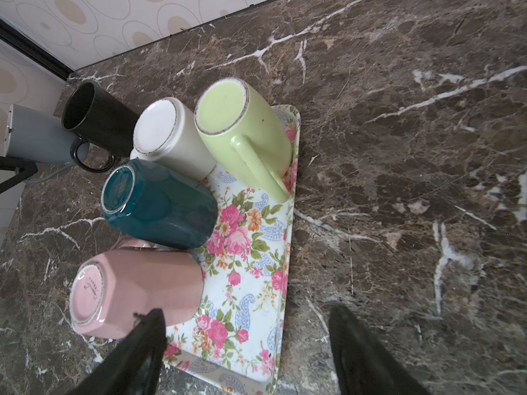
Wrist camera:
If the gripper pushed the grey mug sideways away from itself, which way would the grey mug slide, right or left, from the camera's view?
=> Left.
Could the gripper sweep through the whole right half of the photo and hit the grey mug?
=> No.
